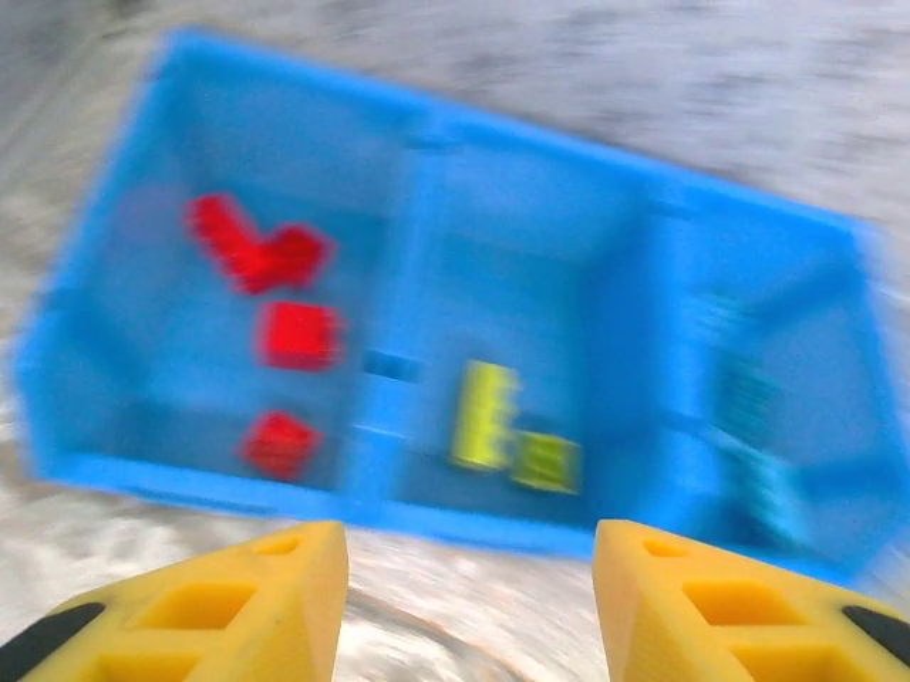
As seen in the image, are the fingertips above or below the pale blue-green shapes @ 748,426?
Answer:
below
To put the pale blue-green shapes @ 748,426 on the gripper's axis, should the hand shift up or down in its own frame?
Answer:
down
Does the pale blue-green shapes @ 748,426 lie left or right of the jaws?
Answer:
right
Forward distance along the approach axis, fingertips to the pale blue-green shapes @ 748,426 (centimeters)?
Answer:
27.4
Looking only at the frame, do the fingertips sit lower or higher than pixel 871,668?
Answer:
higher
